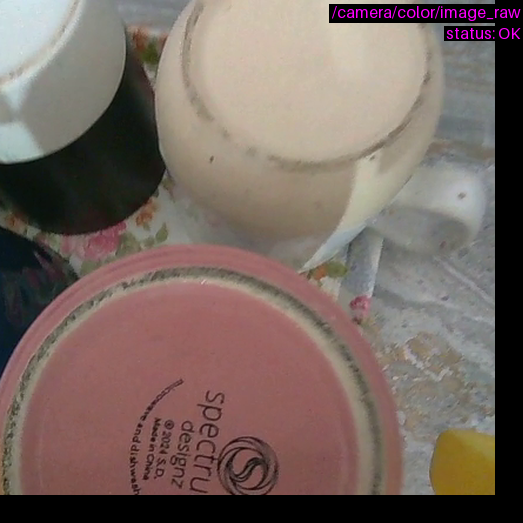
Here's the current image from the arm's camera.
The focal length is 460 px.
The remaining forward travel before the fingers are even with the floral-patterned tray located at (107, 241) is 13.5 cm.
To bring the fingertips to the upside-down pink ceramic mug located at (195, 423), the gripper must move 0.2 cm to the left, 0.9 cm up and 0.0 cm back.
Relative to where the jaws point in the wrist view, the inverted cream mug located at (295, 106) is 6.3 cm up.
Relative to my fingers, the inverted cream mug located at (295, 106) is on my right.
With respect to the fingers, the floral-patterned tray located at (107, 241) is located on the left.
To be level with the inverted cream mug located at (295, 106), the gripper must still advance 5.9 cm.
